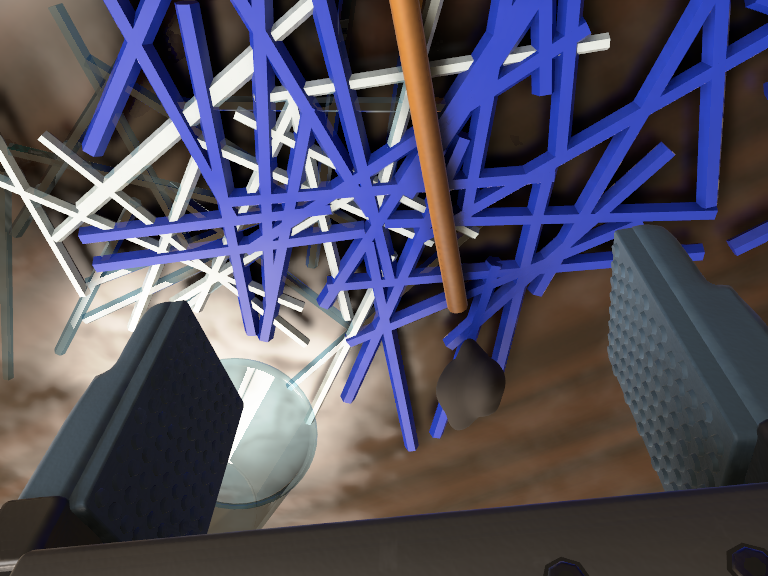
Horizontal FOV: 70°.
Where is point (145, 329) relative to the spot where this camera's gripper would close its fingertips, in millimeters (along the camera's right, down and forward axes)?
(-57, -1, -12)

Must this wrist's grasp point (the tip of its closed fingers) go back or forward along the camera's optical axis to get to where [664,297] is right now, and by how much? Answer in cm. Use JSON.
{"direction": "back", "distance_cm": 3.7}

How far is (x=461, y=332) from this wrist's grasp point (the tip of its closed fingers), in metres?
0.16

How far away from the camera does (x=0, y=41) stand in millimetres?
216

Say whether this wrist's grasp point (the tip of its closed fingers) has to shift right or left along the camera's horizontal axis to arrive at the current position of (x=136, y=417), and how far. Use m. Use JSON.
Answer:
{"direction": "left", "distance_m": 0.051}

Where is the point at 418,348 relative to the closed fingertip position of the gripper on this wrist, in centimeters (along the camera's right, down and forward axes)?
(1.5, 2.5, 18.1)

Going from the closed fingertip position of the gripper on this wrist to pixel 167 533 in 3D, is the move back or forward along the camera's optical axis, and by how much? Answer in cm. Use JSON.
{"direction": "back", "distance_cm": 2.6}

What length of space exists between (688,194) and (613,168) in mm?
47

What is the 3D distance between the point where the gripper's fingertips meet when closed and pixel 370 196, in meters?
0.12

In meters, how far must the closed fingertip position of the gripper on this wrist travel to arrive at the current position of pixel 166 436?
0.06

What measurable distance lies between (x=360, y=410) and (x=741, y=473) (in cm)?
28.2

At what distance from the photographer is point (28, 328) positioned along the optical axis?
310mm

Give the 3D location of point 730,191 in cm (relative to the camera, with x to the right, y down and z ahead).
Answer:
(15.7, -4.4, 24.8)

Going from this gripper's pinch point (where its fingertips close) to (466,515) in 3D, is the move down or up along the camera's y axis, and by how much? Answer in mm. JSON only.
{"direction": "down", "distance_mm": 17}

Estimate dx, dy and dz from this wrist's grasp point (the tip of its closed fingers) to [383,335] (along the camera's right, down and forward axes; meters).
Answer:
(-0.005, 0.016, 0.160)

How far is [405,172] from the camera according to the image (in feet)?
0.76

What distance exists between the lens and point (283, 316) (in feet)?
0.98

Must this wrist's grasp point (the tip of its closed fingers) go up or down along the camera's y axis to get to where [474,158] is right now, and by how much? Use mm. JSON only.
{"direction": "up", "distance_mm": 64}

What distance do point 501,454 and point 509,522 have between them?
0.33m

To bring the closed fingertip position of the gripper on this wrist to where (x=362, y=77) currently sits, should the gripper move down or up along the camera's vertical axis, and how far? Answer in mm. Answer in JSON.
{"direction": "up", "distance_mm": 91}
